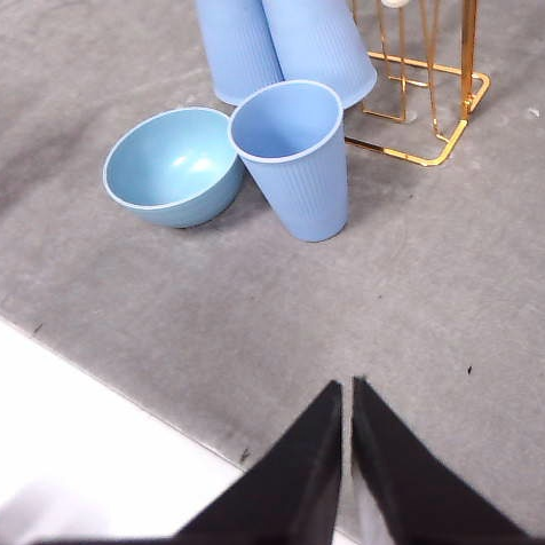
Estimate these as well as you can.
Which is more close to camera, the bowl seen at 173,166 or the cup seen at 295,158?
The cup
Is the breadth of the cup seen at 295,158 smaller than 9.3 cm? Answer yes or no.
Yes
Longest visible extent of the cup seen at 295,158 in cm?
11.9 cm
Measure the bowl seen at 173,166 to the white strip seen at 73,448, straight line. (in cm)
25.7 cm
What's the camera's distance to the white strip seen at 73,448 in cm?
36.7 cm
